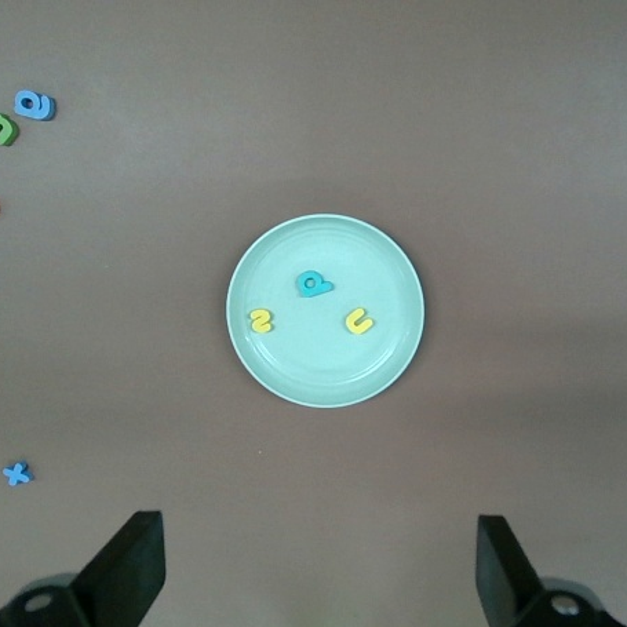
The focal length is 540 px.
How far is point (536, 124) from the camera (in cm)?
52.0
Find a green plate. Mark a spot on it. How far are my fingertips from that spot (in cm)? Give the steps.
Where the fingertips would meet: at (325, 527), depth ≈ 16.4 cm
Green plate: at (324, 374), depth ≈ 57.3 cm
Forward = object depth − fingertip depth = 57.3 − 16.4 = 40.9 cm
Right of the fingertips ≈ -2.8 cm
Down from the fingertips ≈ -1.6 cm
Distance = √(forward² + right² + down²) = √(40.9² + (-2.8)² + (-1.6)²) = 41.0 cm
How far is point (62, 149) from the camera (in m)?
0.528
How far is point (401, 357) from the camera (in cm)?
55.5
